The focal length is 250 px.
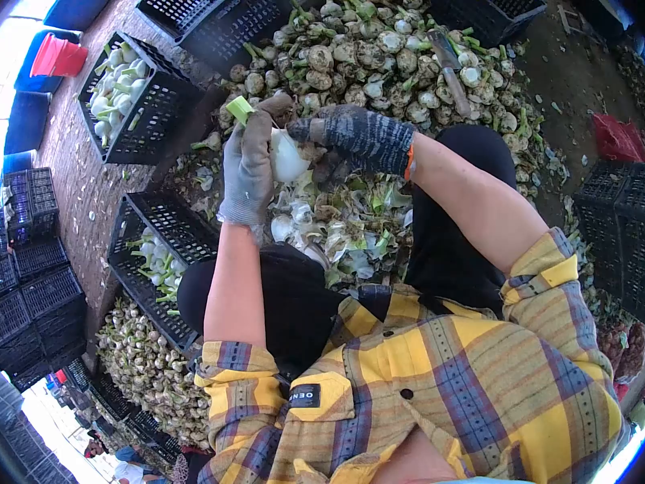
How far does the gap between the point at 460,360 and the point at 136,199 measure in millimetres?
855

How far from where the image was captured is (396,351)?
9.54 inches

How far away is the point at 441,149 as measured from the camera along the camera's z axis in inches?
8.18

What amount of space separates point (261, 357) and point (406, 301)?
0.725ft

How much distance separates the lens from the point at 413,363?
0.22 m

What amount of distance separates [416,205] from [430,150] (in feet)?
0.47

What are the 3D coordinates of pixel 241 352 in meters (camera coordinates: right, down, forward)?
(-0.092, 0.127, 0.253)

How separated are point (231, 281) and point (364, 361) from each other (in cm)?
17.6

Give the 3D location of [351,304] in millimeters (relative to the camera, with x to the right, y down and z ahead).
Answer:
(50, 105, 410)

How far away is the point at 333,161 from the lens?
0.930 feet

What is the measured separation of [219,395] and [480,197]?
1.108ft

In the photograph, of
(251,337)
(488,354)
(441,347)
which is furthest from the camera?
(251,337)

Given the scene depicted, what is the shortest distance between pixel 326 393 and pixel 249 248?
0.17m

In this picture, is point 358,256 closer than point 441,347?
No

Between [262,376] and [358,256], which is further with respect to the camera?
[358,256]

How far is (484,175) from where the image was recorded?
207 millimetres

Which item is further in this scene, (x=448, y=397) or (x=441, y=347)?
(x=441, y=347)

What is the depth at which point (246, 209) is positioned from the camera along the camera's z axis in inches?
9.73

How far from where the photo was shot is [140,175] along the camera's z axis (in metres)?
0.70

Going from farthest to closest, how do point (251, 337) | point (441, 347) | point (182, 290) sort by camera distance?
point (182, 290) → point (251, 337) → point (441, 347)

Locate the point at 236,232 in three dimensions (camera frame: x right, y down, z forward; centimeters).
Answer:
(-9.3, -1.0, 25.9)

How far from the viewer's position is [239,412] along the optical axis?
0.630 ft

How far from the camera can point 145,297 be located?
66.8cm
